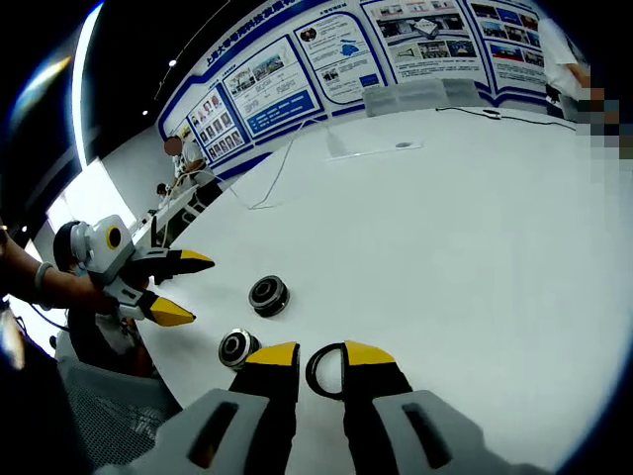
Could you estimate how far the spot at (391, 231) is from the camera? Use a full sentence. Looking through the camera, the spot at (391, 231) is about 23cm away.
Say whether the spot at (384, 83) sits closer to the lens than the spot at (476, 155) does. Return a boolean. false
At what distance from the camera does the spot at (155, 162) appear? Use a full sentence. The distance from the camera to the spot at (155, 162) is 320cm.
For the spot at (425, 208) and the spot at (209, 133), which is farther from the camera? Use a full sentence. Depth comparison of the spot at (425, 208) and the spot at (209, 133): the farther is the spot at (209, 133).
